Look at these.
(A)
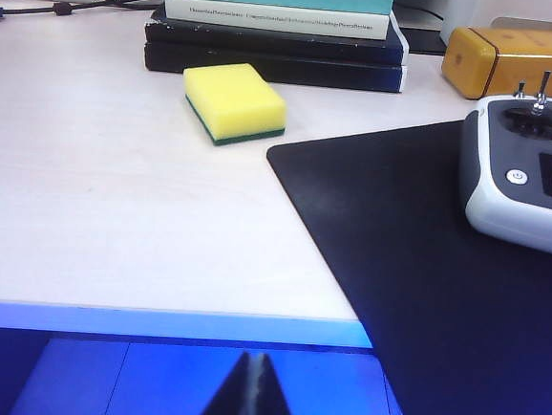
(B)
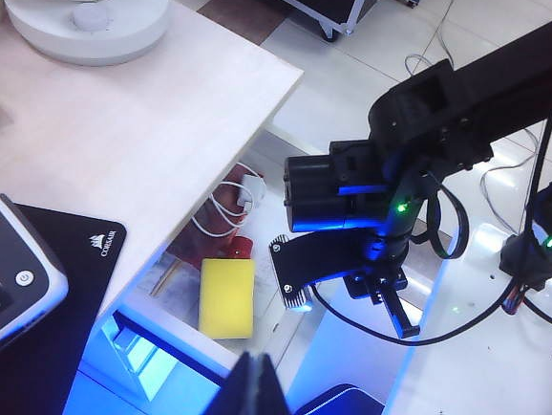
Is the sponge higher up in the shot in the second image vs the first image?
no

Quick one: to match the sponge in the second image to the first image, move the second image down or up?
up

